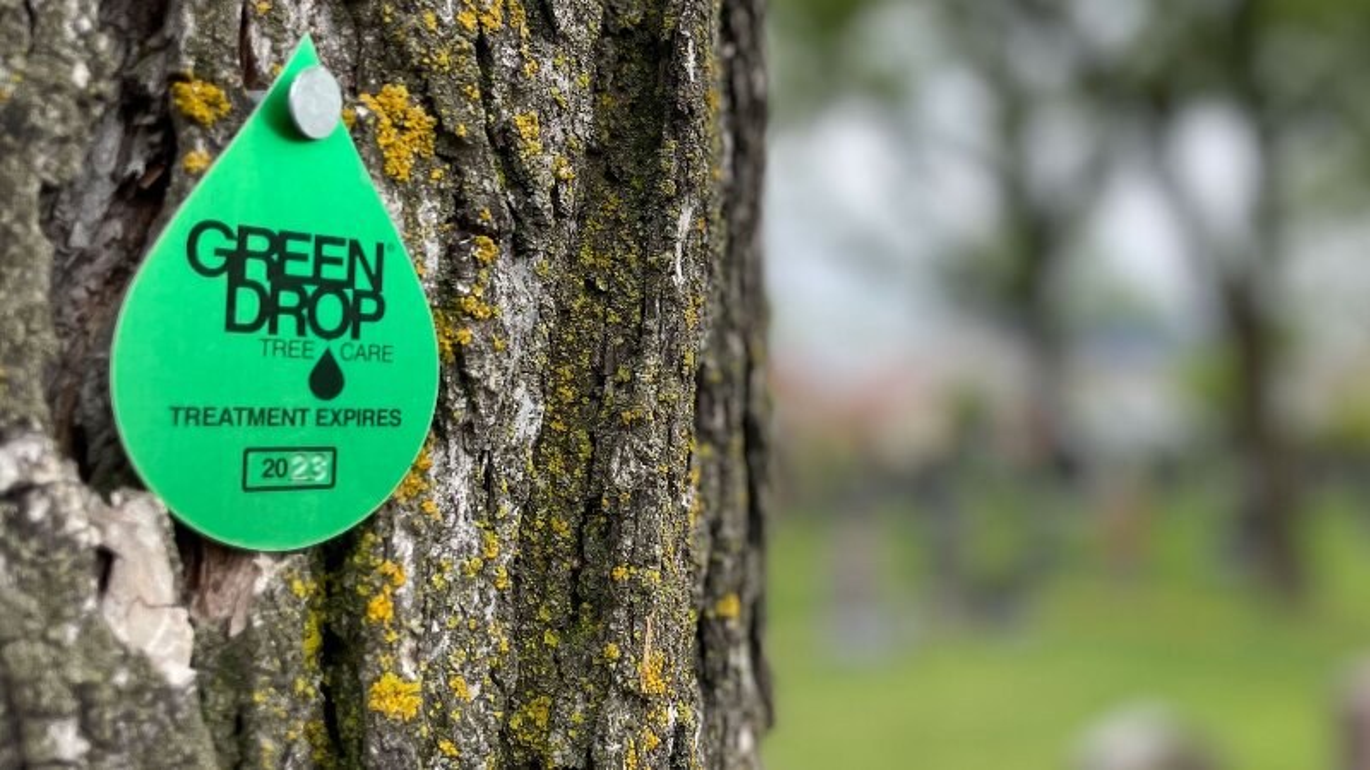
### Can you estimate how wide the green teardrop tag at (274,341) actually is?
2.0 inches

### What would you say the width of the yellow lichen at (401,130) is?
0.4 inches

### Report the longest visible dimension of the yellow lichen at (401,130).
0.6 inches

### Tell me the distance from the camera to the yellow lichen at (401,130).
12.0 inches

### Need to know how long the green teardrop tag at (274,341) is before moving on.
3.2 inches

